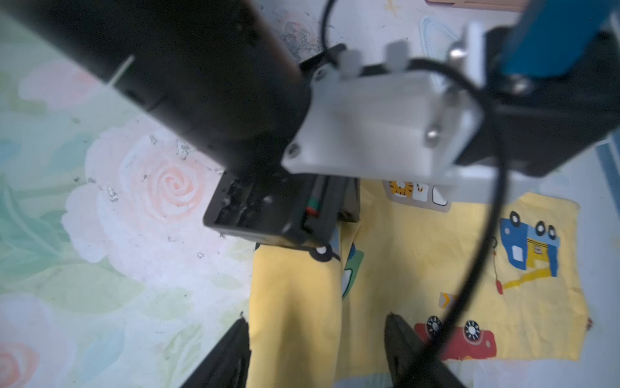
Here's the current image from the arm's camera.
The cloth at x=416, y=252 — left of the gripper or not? no
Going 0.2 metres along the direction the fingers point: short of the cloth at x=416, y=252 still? no
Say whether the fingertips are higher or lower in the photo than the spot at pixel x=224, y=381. higher
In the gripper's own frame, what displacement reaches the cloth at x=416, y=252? 0.104 metres right, 0.054 metres down, 0.113 metres forward
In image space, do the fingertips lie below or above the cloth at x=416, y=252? below
